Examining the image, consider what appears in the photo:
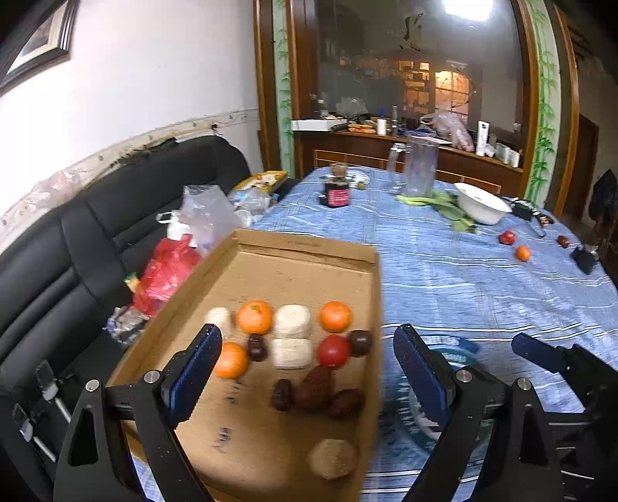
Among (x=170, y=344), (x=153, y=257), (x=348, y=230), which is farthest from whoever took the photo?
(x=153, y=257)

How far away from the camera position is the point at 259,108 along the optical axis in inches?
48.34

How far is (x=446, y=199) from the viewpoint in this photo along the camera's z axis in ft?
1.604

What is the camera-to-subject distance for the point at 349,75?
1.035 m

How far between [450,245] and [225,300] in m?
0.365

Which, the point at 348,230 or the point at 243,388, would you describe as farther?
the point at 348,230

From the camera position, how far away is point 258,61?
40.74 inches

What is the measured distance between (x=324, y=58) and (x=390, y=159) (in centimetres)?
112.6

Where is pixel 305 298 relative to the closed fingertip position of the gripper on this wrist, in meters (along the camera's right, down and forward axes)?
(-0.003, 0.009, 0.142)

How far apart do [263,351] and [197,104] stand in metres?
1.466

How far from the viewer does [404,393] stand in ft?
0.570

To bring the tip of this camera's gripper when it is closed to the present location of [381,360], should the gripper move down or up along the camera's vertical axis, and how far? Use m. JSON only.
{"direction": "down", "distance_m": 0.047}

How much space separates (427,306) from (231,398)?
0.785 feet

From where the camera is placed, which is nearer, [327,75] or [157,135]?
[157,135]

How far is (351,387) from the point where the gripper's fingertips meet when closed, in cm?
10.0

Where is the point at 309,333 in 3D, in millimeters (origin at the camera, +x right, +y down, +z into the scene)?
(2, 73, 226)

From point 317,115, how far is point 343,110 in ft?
0.504

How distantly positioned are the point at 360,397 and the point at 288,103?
1.553 m

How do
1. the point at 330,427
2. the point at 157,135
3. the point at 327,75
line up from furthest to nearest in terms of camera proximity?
the point at 327,75 → the point at 157,135 → the point at 330,427

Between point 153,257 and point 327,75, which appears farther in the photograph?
point 327,75

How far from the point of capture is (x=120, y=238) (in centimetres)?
70.6

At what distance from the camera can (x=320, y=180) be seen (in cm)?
61.5

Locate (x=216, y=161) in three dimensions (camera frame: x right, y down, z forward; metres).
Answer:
(-0.477, -0.517, 1.099)

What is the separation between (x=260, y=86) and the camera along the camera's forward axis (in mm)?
1137

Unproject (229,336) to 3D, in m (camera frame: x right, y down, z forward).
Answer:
(-0.080, 0.077, 0.222)

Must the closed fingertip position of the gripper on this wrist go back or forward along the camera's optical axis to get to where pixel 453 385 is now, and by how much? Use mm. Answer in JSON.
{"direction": "back", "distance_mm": 68}

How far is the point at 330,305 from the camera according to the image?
23.4 cm
